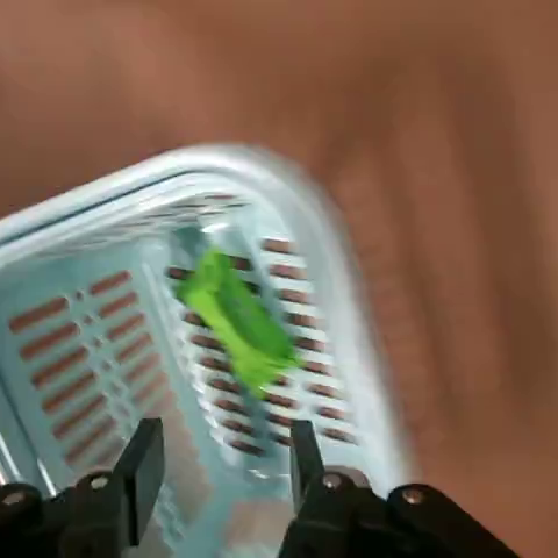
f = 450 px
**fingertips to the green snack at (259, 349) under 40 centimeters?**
Yes.

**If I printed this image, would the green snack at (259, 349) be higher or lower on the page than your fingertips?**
Higher.

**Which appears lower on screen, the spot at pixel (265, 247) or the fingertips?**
The fingertips.

